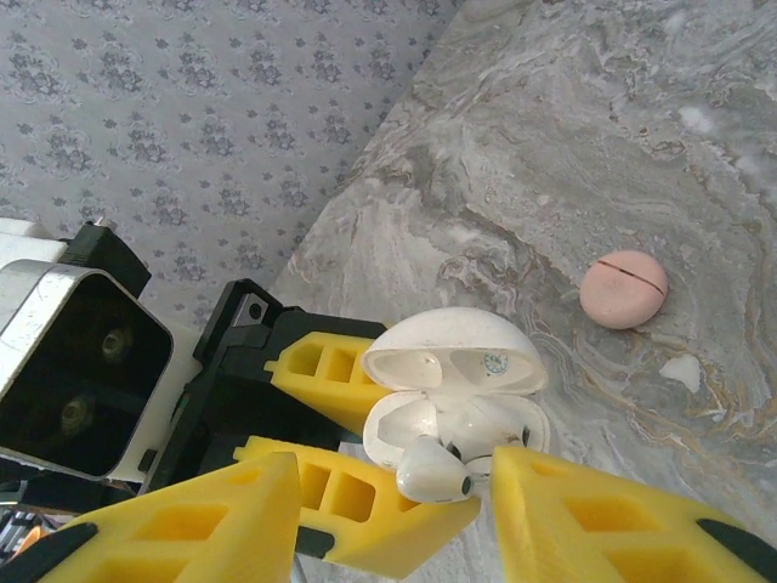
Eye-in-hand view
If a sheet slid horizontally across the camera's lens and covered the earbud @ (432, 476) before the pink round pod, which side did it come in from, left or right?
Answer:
Left
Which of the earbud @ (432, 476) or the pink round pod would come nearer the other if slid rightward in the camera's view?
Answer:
The earbud
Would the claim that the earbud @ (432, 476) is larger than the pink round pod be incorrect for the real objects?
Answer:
Yes
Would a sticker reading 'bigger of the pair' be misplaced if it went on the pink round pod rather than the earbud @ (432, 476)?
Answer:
No
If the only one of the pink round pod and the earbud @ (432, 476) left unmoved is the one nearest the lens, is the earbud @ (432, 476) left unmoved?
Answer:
Yes
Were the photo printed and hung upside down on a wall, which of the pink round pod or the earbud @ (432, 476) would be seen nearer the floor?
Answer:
The pink round pod
